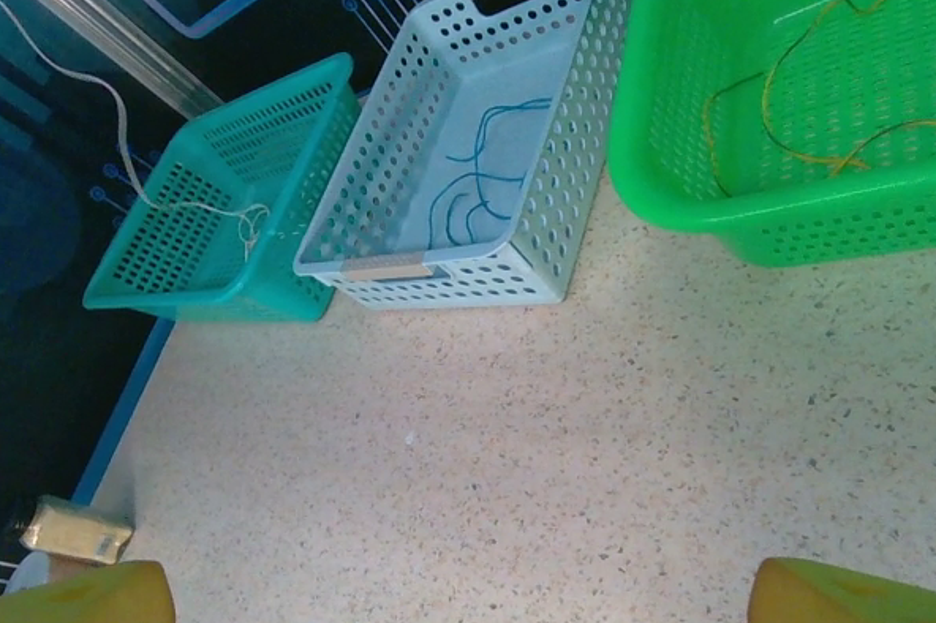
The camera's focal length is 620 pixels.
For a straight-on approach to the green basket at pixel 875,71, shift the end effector 9.4 inches right and 2.6 inches up.
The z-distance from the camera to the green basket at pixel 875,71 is 13.7 inches.
